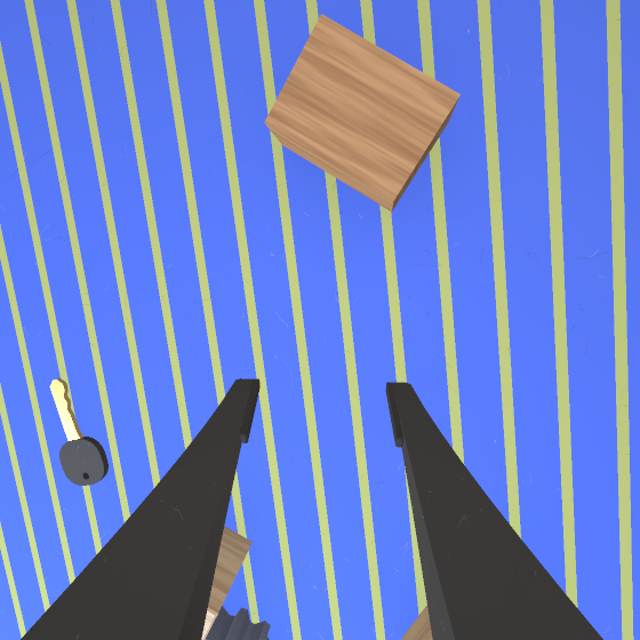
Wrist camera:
farthest of the key seen at (x=78, y=446) and the block seen at (x=360, y=112): the key
the spot at pixel (x=572, y=504) camera range: 0.158 m
estimated 3D distance, the key seen at (x=78, y=446) to the spot at pixel (x=572, y=504): 0.241 m
the spot at pixel (x=57, y=381) depth: 0.191 m
depth to the spot at pixel (x=294, y=88): 0.132 m
the spot at pixel (x=105, y=160) / the block seen at (x=360, y=112) distance: 0.125 m
range the spot at pixel (x=294, y=88) to the spot at pixel (x=535, y=225): 0.107 m
